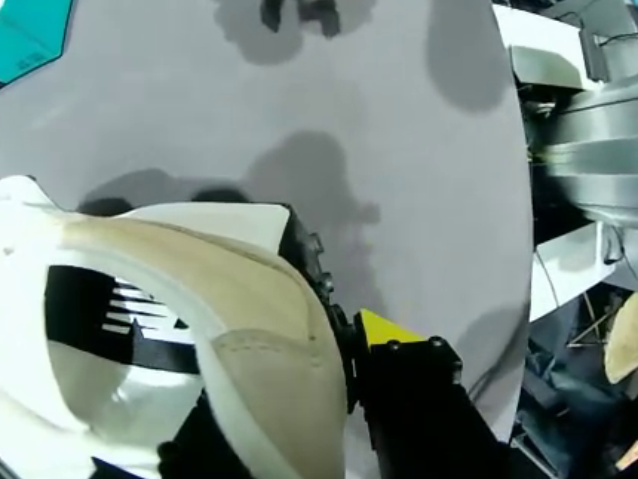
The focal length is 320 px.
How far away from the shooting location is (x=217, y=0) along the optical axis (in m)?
0.274

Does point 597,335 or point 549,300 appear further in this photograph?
point 597,335

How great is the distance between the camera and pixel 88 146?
283 mm

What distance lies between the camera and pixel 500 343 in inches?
15.88

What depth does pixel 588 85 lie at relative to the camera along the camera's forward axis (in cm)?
59.2

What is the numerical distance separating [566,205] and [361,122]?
26.42 inches

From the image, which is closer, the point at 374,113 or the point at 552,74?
the point at 374,113

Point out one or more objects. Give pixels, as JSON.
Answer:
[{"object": "shoe", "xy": [254, 346]}]

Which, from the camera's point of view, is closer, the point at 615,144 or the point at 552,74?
the point at 615,144

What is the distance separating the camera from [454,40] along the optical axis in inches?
12.53

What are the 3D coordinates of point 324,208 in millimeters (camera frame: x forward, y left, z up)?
(334, -5, 33)

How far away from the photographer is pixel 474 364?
1.317 feet

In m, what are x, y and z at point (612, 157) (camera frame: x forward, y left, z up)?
(0.400, -0.574, 0.138)

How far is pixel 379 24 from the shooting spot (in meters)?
0.304

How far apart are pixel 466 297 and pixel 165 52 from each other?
1.569ft

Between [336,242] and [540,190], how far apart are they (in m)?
0.656

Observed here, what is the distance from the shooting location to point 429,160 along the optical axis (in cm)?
34.1

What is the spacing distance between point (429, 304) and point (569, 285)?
64.8 centimetres
